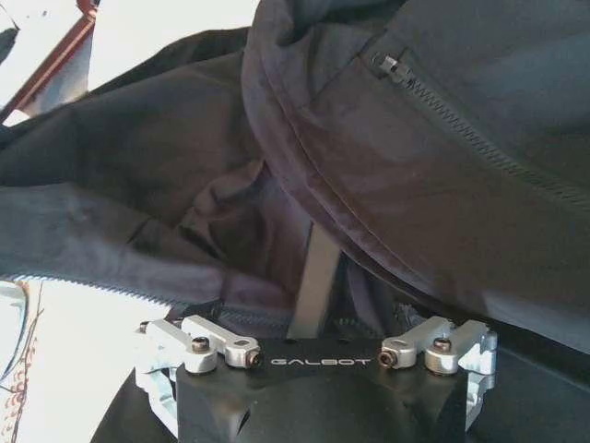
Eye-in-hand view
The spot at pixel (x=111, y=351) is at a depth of 0.329m.
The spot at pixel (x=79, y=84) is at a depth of 2.841m.
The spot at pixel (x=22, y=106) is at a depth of 3.051m.
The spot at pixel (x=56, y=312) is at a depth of 0.407m.
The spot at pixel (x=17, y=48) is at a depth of 2.732m.
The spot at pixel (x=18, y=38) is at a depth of 2.811m.
